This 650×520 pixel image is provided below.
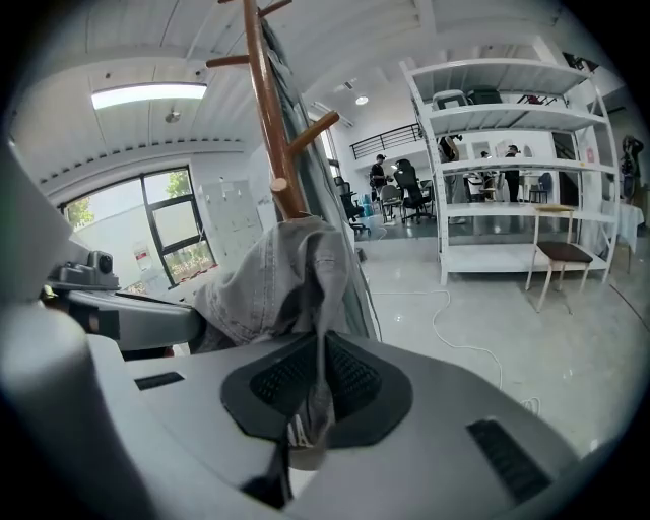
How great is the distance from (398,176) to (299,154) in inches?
109.96

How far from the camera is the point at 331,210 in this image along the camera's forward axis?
0.22 m

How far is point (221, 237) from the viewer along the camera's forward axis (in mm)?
2304

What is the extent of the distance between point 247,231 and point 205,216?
2.942ft

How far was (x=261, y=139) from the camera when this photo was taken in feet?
8.34

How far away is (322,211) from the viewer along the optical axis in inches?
8.55

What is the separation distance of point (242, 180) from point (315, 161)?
10.097 ft

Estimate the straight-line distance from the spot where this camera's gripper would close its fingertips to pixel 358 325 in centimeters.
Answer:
17.7

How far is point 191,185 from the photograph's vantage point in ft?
7.43

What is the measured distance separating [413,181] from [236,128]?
11.109ft

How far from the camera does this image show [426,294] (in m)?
1.17

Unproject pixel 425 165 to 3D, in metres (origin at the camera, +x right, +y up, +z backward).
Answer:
(4.333, 3.976, -5.293)

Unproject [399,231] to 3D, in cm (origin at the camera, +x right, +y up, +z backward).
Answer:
(119.0, 41.6, -225.6)

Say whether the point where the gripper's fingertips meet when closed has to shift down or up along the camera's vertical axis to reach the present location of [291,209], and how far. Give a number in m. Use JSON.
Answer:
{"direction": "up", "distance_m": 0.110}

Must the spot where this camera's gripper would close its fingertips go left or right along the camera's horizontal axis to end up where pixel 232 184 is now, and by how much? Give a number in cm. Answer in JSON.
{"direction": "left", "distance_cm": 165.4}

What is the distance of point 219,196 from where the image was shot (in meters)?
2.21

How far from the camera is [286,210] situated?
17.6 centimetres

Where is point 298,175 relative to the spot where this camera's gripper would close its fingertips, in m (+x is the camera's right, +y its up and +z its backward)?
(-0.030, 0.169, -0.092)

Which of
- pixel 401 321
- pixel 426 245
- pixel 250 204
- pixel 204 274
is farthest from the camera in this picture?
pixel 250 204

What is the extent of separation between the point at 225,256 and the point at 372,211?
5015mm

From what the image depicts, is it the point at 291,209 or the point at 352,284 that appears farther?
the point at 352,284

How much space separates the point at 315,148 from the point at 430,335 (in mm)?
1118

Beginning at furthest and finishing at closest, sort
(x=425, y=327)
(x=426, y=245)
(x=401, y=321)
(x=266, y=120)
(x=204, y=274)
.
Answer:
1. (x=204, y=274)
2. (x=426, y=245)
3. (x=401, y=321)
4. (x=425, y=327)
5. (x=266, y=120)

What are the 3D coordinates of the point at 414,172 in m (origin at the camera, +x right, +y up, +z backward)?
(1.491, 1.404, -2.112)

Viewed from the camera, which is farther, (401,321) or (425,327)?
(401,321)

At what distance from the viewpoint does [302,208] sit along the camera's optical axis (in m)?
0.18
